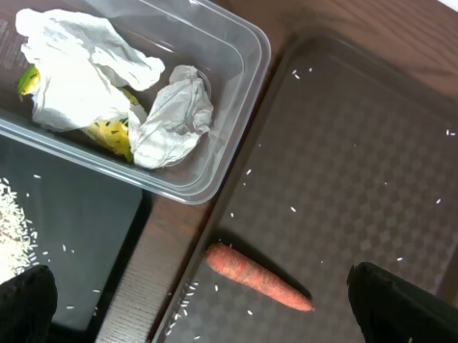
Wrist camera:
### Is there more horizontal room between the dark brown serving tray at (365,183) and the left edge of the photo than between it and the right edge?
Yes.

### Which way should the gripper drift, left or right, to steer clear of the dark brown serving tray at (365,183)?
Left.

